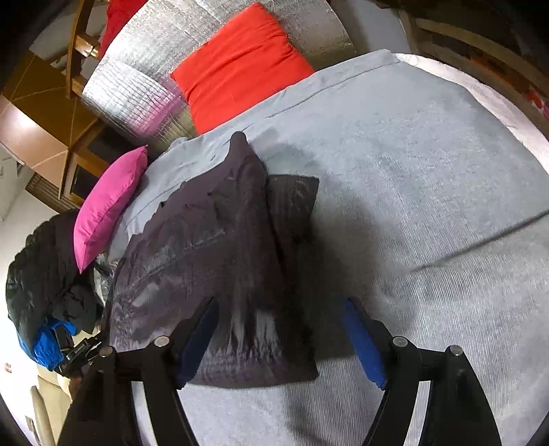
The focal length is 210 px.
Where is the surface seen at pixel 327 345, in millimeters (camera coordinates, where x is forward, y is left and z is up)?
(149, -39, -80)

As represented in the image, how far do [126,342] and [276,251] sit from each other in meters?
0.26

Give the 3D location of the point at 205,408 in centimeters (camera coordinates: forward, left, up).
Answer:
(17.8, 8.2, -18.9)

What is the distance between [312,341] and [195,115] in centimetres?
67.8

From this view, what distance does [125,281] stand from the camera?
0.30 m

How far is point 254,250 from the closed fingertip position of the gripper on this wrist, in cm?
5.7

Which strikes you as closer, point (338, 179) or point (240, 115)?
point (338, 179)

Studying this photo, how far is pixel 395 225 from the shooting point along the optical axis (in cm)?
15.6

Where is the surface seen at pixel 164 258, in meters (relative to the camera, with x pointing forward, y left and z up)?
(0.233, 0.138, -0.019)

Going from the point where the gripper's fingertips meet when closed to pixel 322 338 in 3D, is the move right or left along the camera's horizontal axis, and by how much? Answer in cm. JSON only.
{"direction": "right", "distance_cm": 3.4}

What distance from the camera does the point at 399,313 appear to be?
0.423ft

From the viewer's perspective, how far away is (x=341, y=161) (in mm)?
213

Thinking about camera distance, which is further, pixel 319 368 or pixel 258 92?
pixel 258 92

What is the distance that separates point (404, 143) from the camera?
17.7 centimetres

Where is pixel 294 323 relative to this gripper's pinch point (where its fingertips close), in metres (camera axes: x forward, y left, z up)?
(0.027, -0.012, -0.026)

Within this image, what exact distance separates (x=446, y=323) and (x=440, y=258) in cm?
4.9

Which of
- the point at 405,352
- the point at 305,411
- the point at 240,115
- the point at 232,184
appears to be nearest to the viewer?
the point at 405,352

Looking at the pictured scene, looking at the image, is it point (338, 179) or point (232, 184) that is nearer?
point (338, 179)

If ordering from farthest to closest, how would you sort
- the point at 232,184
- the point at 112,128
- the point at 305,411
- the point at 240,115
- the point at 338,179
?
1. the point at 112,128
2. the point at 240,115
3. the point at 232,184
4. the point at 338,179
5. the point at 305,411

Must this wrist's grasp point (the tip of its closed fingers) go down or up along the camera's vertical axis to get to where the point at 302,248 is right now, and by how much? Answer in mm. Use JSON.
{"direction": "up", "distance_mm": 32}

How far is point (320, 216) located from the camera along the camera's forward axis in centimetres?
20.0

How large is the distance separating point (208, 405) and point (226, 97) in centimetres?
66.1

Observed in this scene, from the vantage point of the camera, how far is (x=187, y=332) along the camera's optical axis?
0.263 feet

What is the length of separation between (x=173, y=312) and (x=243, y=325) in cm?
10.5

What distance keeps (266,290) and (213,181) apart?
0.20 metres

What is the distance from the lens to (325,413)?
123mm

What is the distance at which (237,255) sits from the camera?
0.18 m
